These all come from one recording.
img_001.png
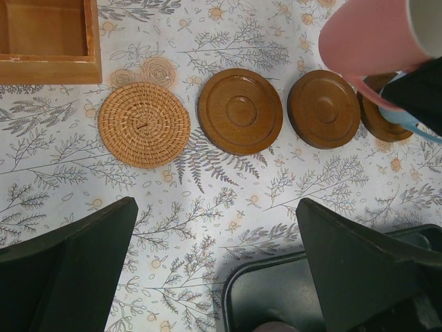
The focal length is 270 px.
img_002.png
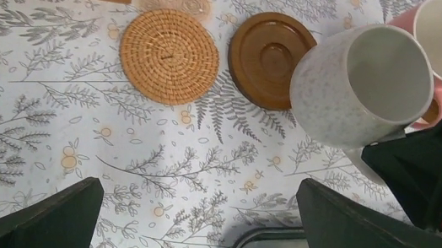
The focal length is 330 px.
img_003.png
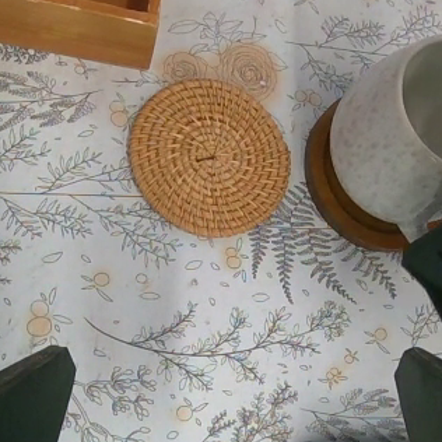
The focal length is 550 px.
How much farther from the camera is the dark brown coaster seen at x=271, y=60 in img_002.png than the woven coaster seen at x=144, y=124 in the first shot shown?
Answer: 0.058 m
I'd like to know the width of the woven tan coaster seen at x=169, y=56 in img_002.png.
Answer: 0.100 m
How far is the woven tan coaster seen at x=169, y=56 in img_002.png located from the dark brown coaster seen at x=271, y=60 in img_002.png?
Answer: 0.113 m
